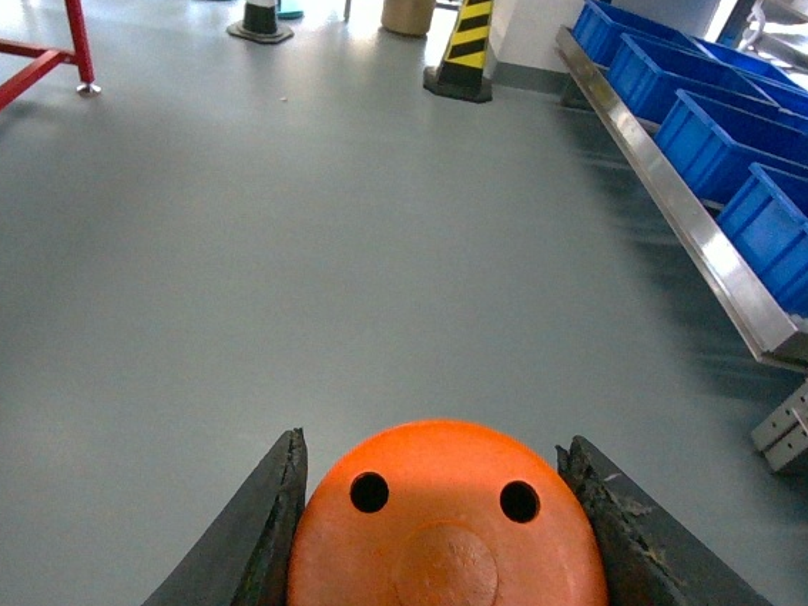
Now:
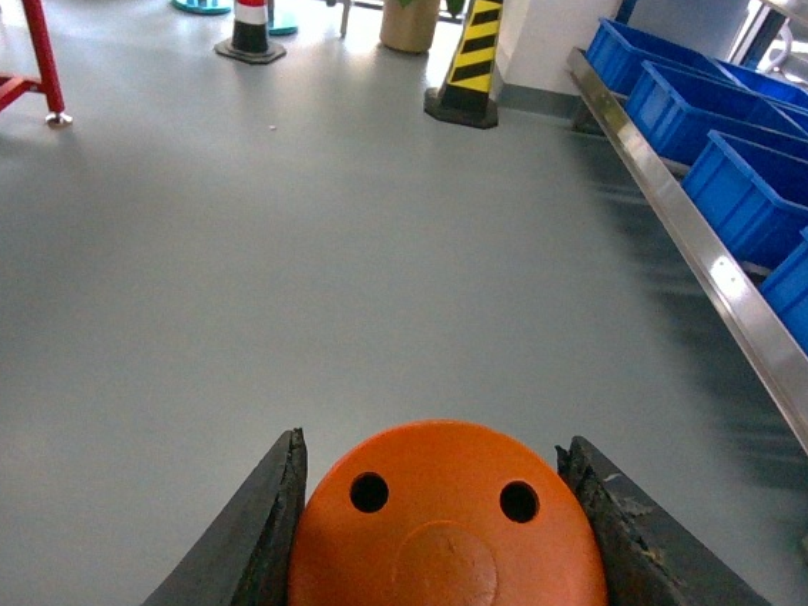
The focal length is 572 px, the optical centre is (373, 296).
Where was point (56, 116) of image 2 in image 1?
[86, 86]
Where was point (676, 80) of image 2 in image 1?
[651, 50]
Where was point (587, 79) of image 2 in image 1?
[575, 56]
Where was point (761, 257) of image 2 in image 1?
[719, 194]
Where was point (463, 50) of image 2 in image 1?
[459, 29]
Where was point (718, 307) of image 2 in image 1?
[682, 239]
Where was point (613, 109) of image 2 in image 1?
[596, 79]
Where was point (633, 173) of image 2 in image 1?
[612, 133]
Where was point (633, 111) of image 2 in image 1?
[613, 79]
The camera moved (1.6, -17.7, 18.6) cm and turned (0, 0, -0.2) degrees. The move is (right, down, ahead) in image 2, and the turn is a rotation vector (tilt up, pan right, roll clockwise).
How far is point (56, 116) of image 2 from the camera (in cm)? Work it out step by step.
Same point in image 1: (86, 86)
Lens distortion: small
With the camera's turn undone = (86, 86) rotated by (0, 0, 0.2) degrees = (87, 85)
Disparity in x = 87 - 56 = 31 px
Pixels from centre = 87 - 373 = -286 px
Depth = (focal length * move right - pixels from centre * move ahead) / disparity = (572 * 1.6 - (-286) * 18.6) / 31 = (915.2 - (-5319.6)) / 31 = 6234.8 / 31 = 201.1 cm
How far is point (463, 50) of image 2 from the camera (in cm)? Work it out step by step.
Same point in image 1: (459, 29)
Lens distortion: small
With the camera's turn undone = (459, 29) rotated by (0, 0, 0.2) degrees = (460, 29)
Disparity in y = 29 - 50 = -21 px
Pixels from centre = 29 - 296 = -267 px
Depth = (focal length * move down - pixels from centre * move ahead) / disparity = (572 * (-17.7) - (-267) * 18.6) / (-21) = (-10124.4 - (-4966.2)) / (-21) = -5158.2 / (-21) = 245.6 cm
